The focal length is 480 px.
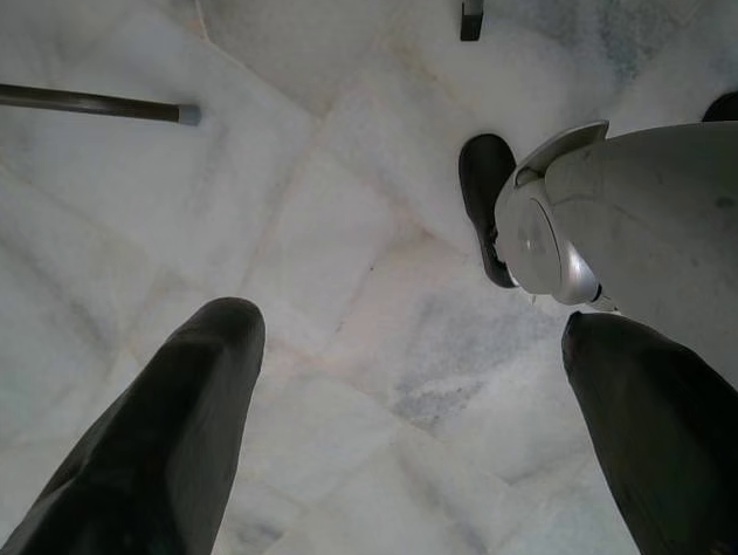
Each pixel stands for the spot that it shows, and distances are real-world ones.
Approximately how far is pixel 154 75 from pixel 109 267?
0.879ft

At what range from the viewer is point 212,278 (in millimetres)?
653

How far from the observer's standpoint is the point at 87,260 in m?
0.663

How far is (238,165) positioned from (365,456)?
45.8cm

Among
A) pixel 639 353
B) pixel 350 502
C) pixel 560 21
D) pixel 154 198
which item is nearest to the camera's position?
pixel 639 353

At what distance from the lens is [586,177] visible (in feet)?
0.688

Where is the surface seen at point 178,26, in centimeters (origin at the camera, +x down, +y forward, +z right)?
(-30.0, 56.2, -22.8)

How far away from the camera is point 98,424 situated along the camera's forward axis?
61mm

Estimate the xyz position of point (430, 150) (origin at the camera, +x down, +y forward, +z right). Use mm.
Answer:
(-156, 580, 76)

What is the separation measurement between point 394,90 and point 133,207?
0.376 metres

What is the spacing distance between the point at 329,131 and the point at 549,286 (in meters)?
0.381

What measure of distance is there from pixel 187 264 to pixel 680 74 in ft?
2.130

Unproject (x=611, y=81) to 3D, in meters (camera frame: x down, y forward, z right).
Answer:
(-0.226, 0.541, 0.279)

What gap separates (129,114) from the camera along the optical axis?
0.542 meters

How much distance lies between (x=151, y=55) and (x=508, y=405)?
65.5 cm

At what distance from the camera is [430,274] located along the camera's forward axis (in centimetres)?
62.5

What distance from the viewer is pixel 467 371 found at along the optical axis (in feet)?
2.173

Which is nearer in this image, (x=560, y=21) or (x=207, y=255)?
(x=560, y=21)

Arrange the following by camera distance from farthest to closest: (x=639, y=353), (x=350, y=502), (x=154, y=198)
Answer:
(x=350, y=502)
(x=154, y=198)
(x=639, y=353)

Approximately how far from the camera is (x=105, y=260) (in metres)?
0.660

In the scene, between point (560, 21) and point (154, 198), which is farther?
point (154, 198)

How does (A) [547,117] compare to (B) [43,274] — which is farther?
(B) [43,274]

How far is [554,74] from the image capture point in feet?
1.783
